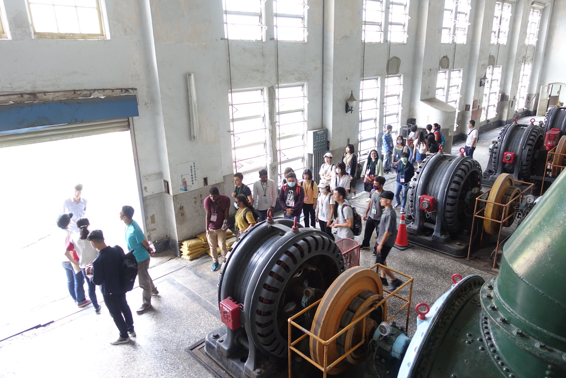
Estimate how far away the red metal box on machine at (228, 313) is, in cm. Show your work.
Edges: (229, 297), (230, 329)
Actual span ≈ 36.4 cm
Span in pixels = √((230 - 229)² + (329 - 297)²) = 32 px
Focal length ≈ 370 px
Distance = focal length × actual span / span in pixels = 370 × 36.4 / 32 = 420.9 cm
